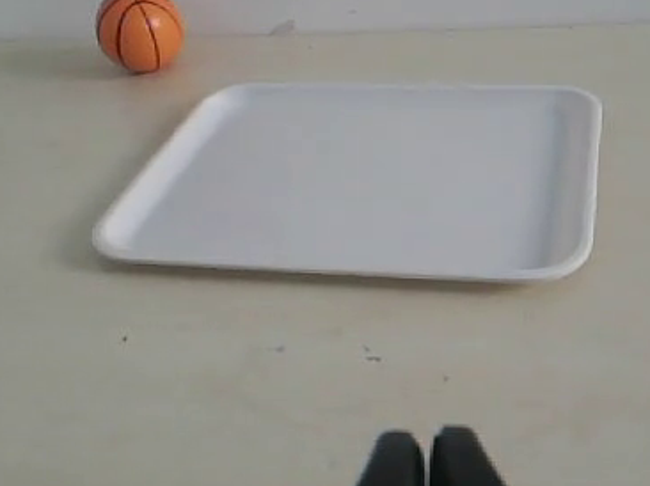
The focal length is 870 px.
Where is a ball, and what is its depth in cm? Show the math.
Pixel: (139, 27)
Edge pixels: (96, 30), (183, 30)
Span in pixels = 183 - 96 = 87 px
Actual span ≈ 5.9 cm
Depth = focal length · actual span / span in pixels = 870 · 5.9 / 87 = 59.0 cm
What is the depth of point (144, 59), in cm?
63.1
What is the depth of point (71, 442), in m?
0.36
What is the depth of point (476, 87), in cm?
57.1
